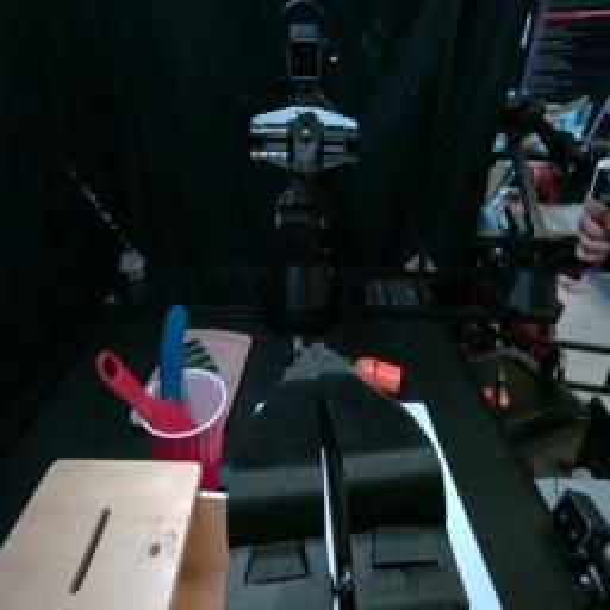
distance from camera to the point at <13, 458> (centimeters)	52.3
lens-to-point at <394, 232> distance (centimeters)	95.6
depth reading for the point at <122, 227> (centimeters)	94.1
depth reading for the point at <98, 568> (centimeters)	29.8
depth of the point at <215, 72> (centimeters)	86.3
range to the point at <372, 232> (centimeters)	95.2
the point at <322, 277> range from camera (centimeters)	78.7
